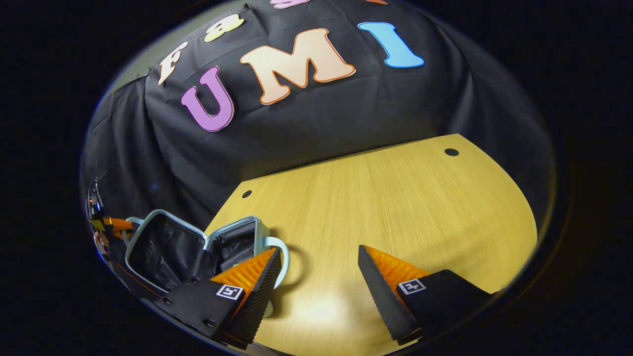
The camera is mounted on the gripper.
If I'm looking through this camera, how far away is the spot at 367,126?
55.7 centimeters or so.

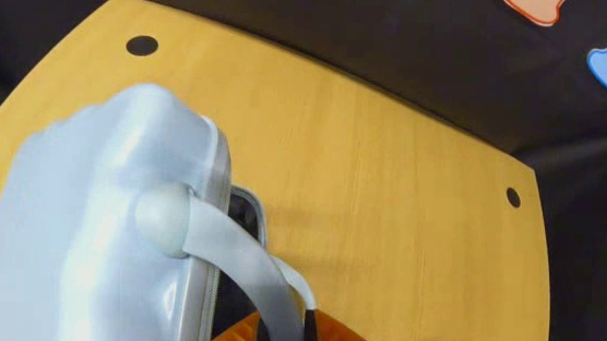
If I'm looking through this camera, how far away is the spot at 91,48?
45.1 centimeters or so.

